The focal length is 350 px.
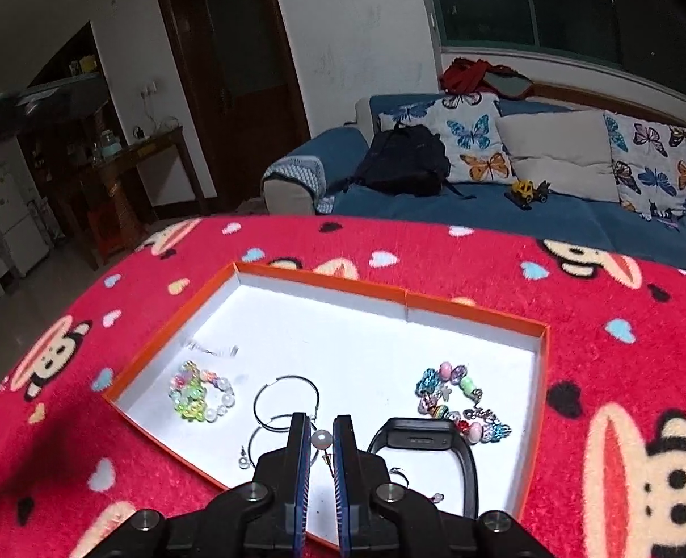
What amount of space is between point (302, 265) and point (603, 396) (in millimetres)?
322

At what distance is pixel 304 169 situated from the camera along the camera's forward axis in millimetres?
1294

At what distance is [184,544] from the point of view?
0.182 ft

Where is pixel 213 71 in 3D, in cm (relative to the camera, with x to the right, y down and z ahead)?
(-86.0, -149.5, 201.3)

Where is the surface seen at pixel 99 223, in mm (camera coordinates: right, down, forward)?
(-1851, -499, 2187)

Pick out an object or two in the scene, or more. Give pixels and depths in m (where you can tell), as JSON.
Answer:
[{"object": "black smart band", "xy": [423, 440]}, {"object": "red monkey-print cloth", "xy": [628, 393]}, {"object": "orange-edged tray", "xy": [317, 284], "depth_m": 0.311}, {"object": "pearl earring", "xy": [322, 438]}, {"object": "colourful charm bracelet", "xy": [458, 404]}, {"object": "pastel bead bracelet", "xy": [201, 391]}]

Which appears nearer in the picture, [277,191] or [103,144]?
[277,191]

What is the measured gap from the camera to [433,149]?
4.416 ft

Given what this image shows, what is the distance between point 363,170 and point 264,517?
1.489 m

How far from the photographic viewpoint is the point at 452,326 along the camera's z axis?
0.846ft

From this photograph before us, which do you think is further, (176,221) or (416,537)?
(176,221)

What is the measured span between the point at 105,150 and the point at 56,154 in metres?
1.461

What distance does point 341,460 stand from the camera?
92 mm

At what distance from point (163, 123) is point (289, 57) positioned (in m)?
1.116

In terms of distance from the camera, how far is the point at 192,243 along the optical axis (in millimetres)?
510

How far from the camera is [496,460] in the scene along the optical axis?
173 mm

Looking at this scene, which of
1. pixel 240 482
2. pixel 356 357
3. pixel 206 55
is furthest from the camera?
pixel 206 55

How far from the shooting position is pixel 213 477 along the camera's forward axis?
188 millimetres
